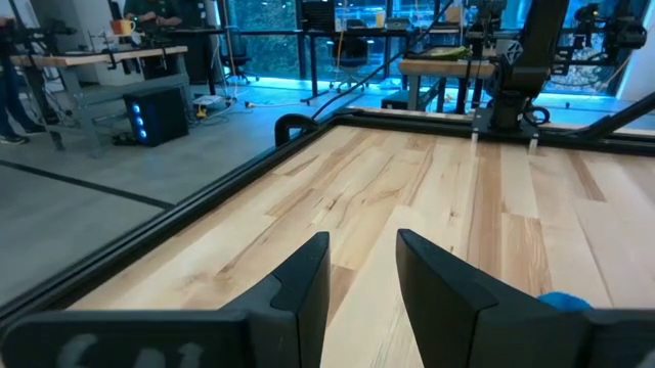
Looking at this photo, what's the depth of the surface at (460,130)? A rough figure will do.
~70 centimetres.
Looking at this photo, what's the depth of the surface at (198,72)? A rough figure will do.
~383 centimetres.
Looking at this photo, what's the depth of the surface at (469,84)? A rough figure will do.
~180 centimetres.
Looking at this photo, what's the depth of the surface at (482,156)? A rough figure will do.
~60 centimetres.
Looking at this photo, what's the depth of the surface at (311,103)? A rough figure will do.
~406 centimetres.
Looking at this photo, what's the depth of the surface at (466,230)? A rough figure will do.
~40 centimetres.
